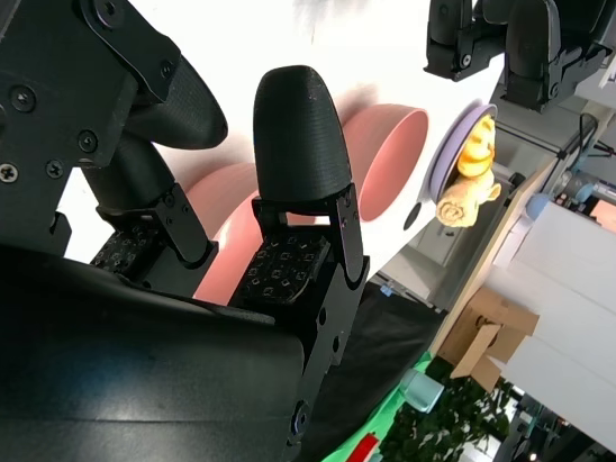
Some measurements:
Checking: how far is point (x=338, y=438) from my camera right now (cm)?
~88.3 cm
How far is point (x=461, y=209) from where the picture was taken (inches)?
~26.8 in
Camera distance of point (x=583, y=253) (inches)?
~73.1 in
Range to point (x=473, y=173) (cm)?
~71.7 cm
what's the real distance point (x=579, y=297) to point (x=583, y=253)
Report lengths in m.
~0.211 m
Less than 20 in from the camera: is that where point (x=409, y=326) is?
no
